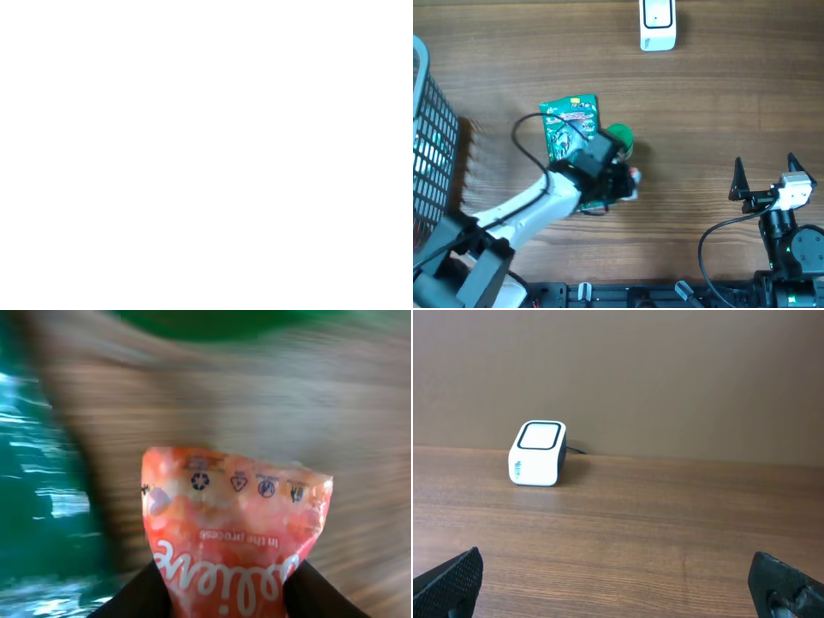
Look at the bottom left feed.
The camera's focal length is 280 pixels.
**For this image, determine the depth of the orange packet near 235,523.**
6.8 cm

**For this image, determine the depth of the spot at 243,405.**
11.5 cm

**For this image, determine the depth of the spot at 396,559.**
20.1 cm

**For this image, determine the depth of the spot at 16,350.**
8.3 cm

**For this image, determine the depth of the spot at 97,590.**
11.2 cm

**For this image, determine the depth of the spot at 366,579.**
19.2 cm

